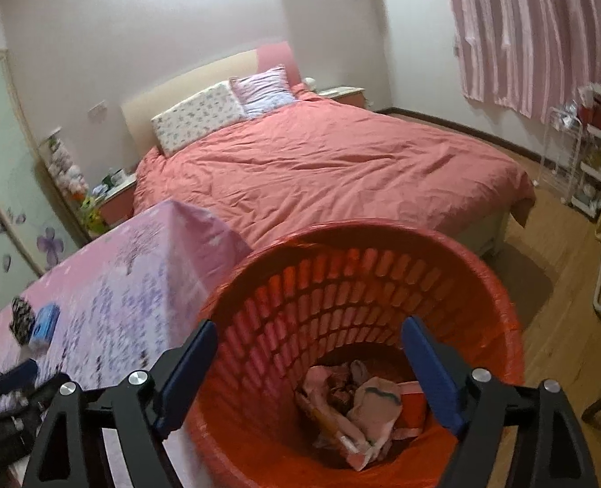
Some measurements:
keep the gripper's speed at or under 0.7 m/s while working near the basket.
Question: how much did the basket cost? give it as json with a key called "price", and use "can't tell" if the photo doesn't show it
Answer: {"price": "can't tell"}

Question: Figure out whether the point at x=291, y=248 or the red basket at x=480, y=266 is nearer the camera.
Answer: The red basket at x=480, y=266

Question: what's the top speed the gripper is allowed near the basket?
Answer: the gripper can go up to 0.7 m/s near the basket.

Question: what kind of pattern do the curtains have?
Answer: vertical stripes

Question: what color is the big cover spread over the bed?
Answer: coral pink

